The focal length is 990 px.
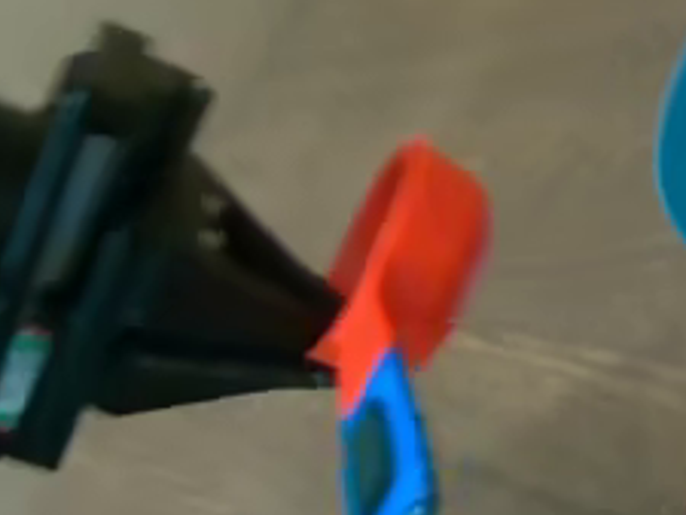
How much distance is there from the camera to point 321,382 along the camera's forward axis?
0.258 meters

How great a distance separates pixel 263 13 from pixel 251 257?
0.819 m

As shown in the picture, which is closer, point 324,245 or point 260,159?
point 324,245

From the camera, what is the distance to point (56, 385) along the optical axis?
229 mm

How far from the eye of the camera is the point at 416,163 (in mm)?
245

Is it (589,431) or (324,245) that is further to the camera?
(324,245)

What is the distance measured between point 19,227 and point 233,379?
6.4 centimetres

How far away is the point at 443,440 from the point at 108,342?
348 mm

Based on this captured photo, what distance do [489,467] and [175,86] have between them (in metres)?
0.324

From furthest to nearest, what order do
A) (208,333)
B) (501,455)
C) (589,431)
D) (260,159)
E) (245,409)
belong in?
(260,159) > (245,409) > (501,455) > (589,431) > (208,333)

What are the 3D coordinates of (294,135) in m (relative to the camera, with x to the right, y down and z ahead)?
(-0.042, -0.111, 0.912)

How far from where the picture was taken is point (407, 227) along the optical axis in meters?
0.233

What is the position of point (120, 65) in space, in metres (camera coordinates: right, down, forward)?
(-0.051, -0.045, 0.235)

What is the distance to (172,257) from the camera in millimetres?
223

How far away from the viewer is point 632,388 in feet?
1.505

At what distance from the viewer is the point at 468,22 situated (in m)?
0.757

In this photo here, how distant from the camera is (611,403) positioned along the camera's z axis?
18.30 inches

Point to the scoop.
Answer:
[397, 361]
